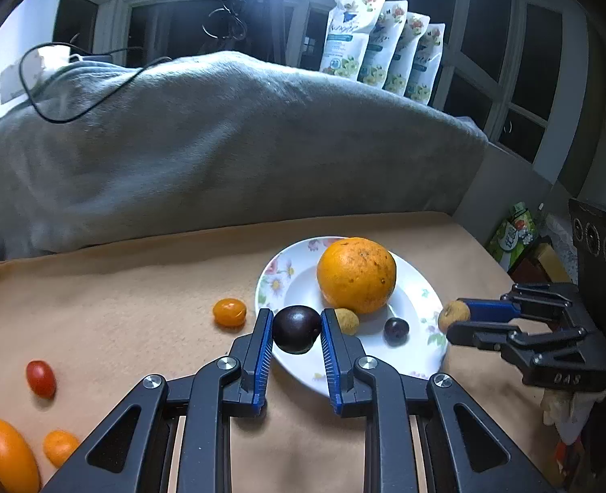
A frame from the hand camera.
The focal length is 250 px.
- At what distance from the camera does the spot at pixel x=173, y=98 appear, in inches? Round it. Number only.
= 6
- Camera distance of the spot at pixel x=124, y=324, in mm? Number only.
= 169
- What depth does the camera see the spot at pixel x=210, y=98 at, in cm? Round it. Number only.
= 18
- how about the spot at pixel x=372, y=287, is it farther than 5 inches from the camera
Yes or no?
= yes
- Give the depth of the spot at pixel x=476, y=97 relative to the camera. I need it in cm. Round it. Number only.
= 109
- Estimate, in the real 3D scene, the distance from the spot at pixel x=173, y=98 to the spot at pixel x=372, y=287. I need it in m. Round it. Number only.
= 0.23
